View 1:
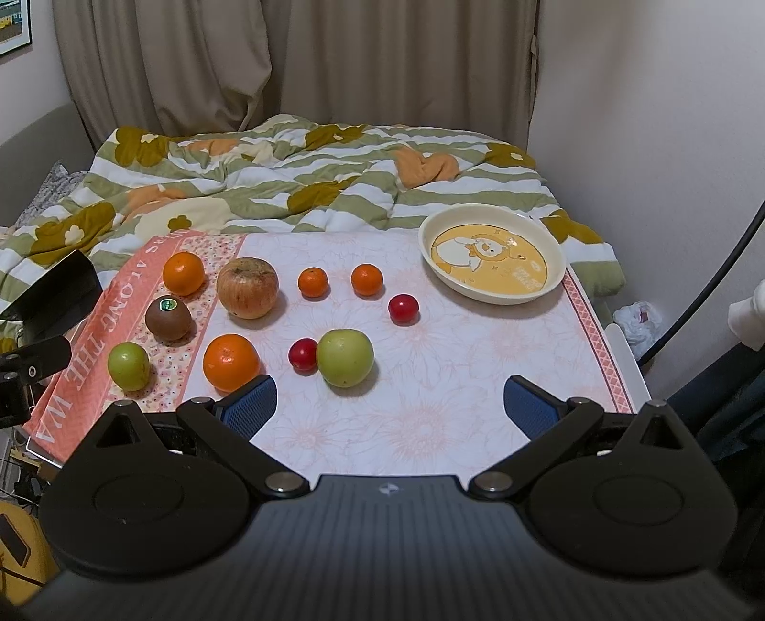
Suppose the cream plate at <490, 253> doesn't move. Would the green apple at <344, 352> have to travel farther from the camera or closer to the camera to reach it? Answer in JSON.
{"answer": "farther"}

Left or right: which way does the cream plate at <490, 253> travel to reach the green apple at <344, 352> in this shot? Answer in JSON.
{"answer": "left"}

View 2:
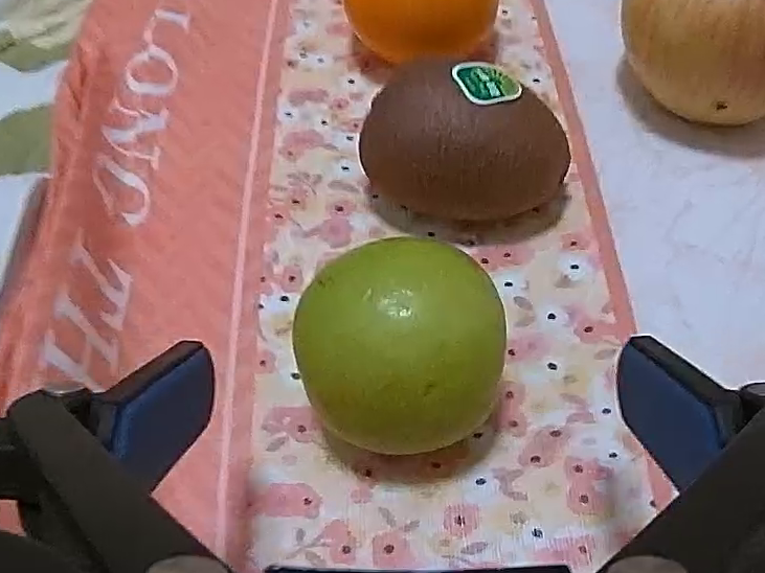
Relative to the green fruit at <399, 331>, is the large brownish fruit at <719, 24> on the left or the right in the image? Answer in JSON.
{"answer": "right"}

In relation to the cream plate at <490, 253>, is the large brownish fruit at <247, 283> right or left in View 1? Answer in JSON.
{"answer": "left"}

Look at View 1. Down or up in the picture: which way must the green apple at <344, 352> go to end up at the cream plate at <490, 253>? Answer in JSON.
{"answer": "up"}

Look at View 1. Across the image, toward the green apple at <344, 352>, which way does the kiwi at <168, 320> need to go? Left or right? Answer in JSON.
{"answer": "right"}

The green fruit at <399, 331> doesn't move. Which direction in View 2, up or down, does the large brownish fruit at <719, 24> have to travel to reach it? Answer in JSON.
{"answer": "down"}

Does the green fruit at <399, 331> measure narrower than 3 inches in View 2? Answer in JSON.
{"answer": true}

